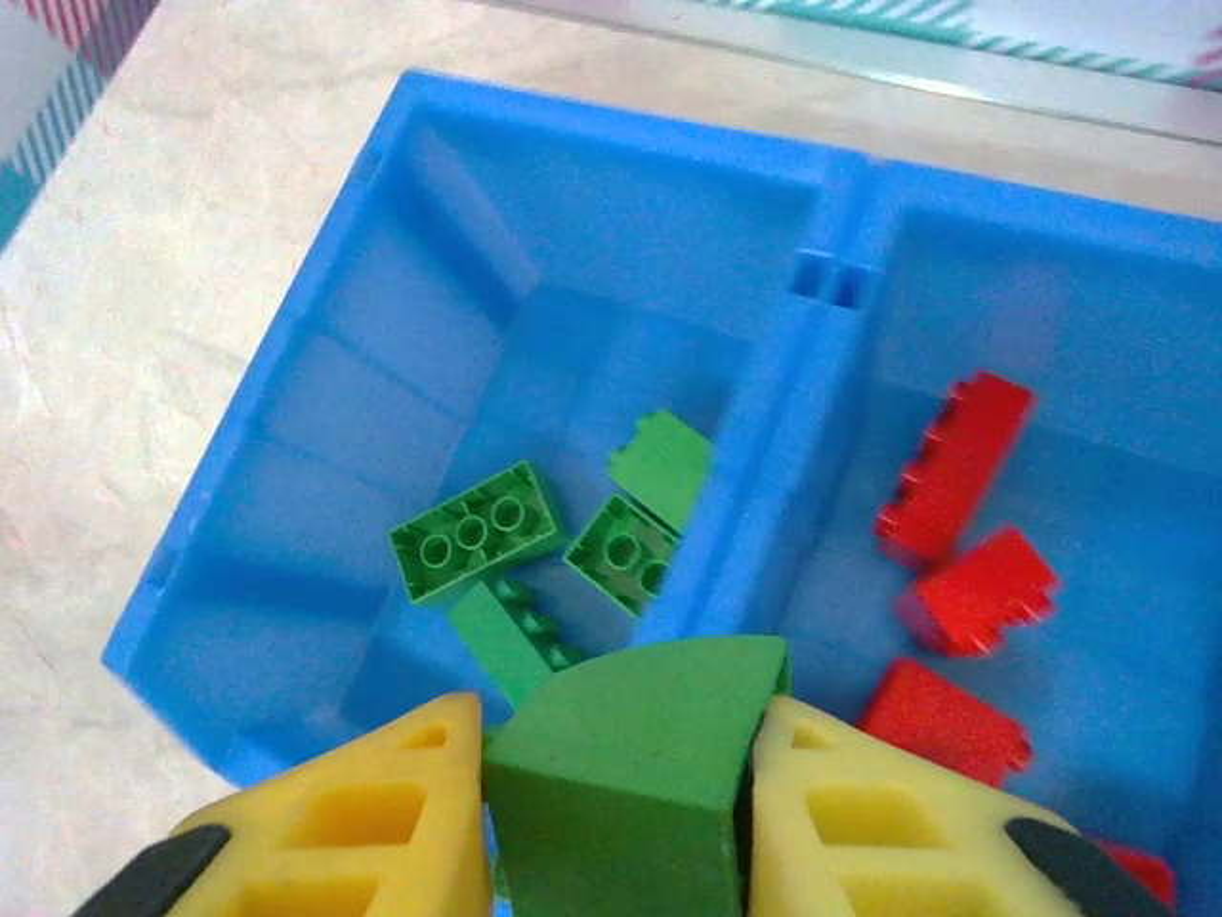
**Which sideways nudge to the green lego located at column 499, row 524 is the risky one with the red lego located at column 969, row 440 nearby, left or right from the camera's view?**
Right

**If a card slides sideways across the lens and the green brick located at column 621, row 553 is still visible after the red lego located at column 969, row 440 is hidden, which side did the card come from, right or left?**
Right

